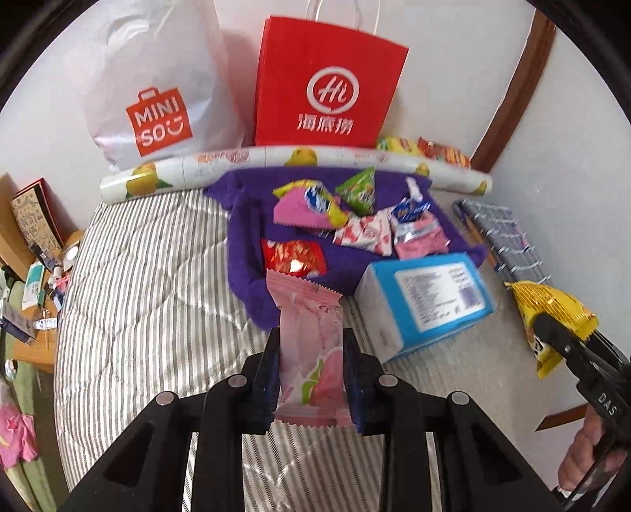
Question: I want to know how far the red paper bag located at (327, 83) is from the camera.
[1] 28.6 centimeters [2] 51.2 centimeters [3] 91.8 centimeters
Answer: 1

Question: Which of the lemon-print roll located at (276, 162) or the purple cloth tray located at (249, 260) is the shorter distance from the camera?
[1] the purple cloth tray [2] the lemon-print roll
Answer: 1

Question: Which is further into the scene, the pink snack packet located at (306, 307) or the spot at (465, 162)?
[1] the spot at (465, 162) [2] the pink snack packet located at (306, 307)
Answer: 1

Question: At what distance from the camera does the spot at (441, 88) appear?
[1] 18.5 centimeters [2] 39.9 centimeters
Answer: 2

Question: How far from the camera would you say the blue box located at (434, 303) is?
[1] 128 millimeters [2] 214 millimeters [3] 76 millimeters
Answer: 2

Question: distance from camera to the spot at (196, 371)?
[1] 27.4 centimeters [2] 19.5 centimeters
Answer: 2

